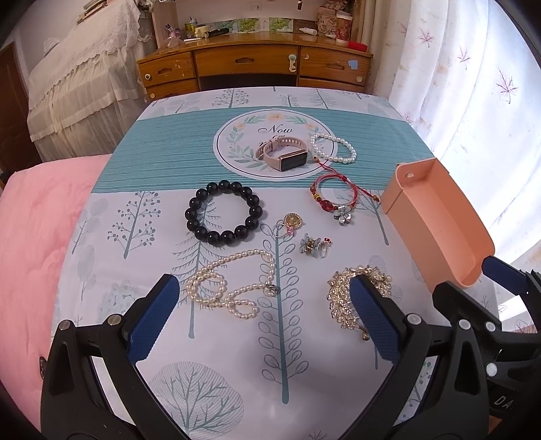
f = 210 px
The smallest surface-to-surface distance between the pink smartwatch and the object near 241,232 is 5.2 cm.
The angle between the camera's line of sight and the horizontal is 57 degrees.
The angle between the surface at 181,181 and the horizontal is 0 degrees.
